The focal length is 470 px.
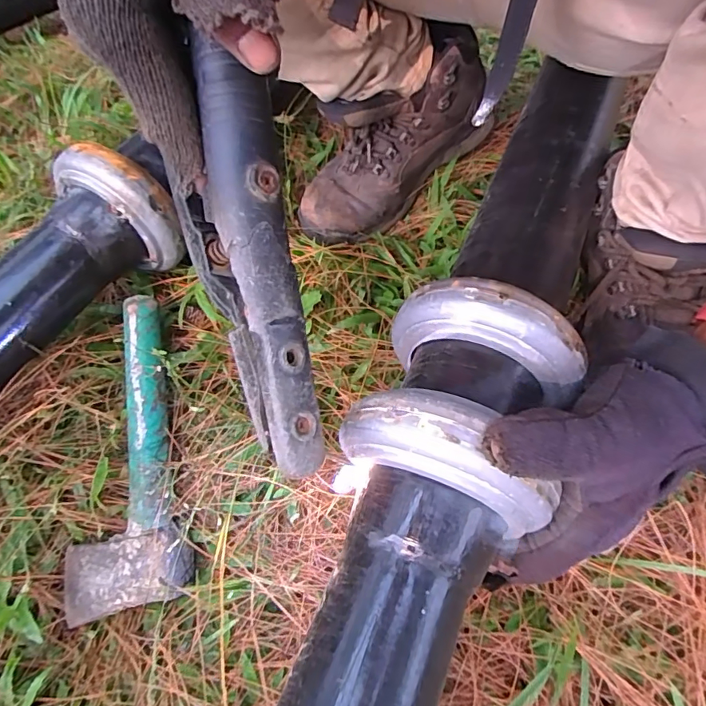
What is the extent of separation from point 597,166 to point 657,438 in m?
0.265

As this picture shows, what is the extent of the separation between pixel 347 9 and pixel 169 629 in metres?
0.458

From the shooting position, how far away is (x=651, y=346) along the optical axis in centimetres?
27.7

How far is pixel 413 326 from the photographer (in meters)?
0.311

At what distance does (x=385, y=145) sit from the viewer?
49.8cm

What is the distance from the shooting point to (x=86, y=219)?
40.4 cm

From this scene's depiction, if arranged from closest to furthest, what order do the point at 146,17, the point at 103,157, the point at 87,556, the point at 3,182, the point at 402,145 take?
the point at 146,17, the point at 87,556, the point at 103,157, the point at 402,145, the point at 3,182

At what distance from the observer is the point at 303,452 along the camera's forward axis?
0.231 m

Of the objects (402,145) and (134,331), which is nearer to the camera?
(134,331)

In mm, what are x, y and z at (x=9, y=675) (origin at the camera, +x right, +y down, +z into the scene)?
(-234, 220, 322)

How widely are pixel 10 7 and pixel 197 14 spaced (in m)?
0.827

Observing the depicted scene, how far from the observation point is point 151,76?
0.669ft

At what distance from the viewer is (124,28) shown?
194mm

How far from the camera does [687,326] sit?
1.267ft

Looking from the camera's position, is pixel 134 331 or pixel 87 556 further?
pixel 134 331

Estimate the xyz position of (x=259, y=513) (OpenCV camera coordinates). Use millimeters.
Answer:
(-75, 128, 377)

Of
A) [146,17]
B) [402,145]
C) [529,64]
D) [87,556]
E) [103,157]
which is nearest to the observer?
[146,17]

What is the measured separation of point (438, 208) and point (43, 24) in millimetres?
738

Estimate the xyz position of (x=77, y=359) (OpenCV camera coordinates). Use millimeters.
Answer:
(-249, 6, 425)

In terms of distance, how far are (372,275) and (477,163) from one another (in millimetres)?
194

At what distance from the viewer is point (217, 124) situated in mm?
220

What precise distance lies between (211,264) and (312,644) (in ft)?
0.653

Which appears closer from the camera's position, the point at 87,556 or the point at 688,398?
the point at 688,398
